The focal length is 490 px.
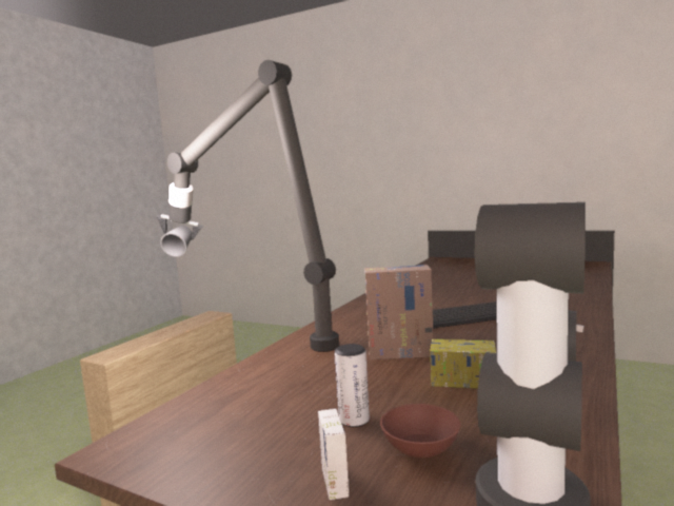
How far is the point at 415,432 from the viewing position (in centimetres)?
79.9

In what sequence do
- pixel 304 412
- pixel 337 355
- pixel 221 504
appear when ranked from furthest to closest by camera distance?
pixel 304 412 > pixel 337 355 > pixel 221 504

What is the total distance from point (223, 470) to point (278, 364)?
41.9 centimetres

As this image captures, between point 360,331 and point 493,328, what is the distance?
35.7cm

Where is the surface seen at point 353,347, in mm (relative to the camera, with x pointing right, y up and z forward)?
(28, -163, 845)

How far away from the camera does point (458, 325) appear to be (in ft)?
4.445

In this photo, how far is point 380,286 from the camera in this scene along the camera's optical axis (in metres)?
1.113

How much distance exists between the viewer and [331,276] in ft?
3.977

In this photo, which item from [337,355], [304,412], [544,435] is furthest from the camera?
[304,412]

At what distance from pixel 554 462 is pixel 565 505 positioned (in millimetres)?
51

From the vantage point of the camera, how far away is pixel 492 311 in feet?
4.616

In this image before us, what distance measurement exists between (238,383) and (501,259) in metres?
0.707

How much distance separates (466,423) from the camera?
832 millimetres

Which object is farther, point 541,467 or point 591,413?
point 591,413

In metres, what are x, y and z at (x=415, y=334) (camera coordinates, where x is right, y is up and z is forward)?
(0.181, -0.189, 1.128)

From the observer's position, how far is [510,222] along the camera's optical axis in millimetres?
534

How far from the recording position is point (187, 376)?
2.027m

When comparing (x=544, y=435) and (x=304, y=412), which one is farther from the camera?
(x=304, y=412)

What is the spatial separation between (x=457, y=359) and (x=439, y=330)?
36.3cm

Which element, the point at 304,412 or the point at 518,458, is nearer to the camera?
the point at 518,458

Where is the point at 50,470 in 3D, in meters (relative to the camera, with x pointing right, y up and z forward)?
(-1.320, -1.000, 2.245)

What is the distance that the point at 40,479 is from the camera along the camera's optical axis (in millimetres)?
2183

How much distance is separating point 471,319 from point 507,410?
821 mm
